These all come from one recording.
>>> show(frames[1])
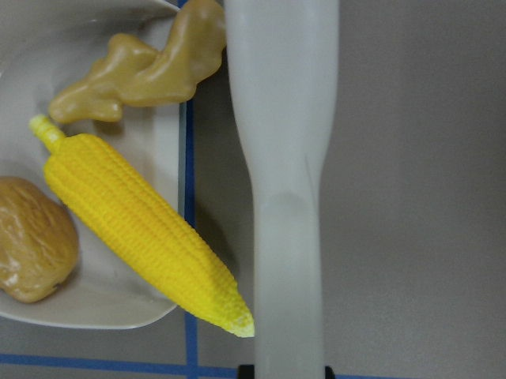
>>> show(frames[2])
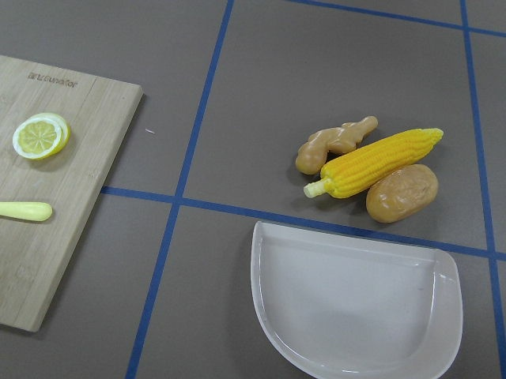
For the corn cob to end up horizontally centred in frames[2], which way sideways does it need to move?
Left
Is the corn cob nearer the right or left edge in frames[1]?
Left
